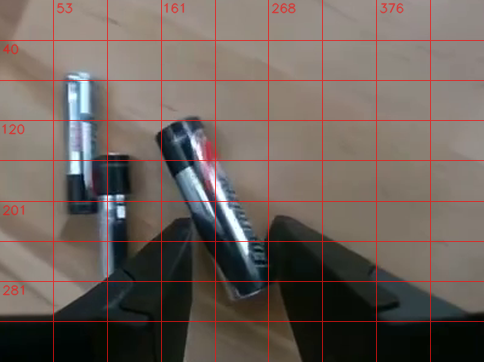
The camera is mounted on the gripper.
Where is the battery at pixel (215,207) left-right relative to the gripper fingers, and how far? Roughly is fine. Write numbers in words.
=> Left by eight millimetres.
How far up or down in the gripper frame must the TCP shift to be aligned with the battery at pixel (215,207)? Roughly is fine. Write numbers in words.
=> Up by eight millimetres.
